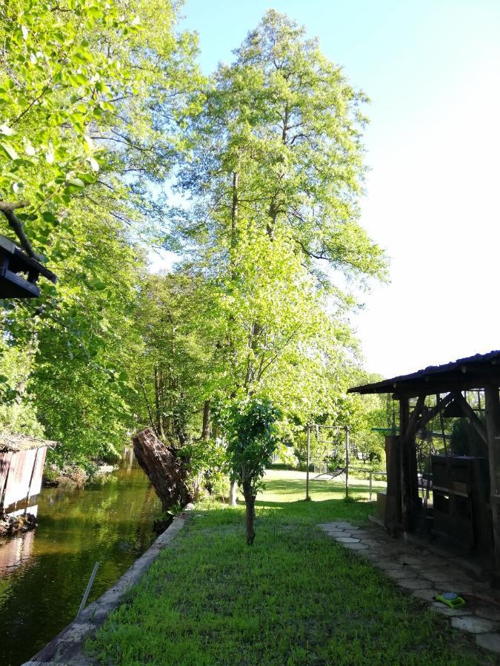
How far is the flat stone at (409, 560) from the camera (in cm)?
693.0
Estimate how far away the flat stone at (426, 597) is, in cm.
540.6
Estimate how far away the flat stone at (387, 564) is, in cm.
662.5
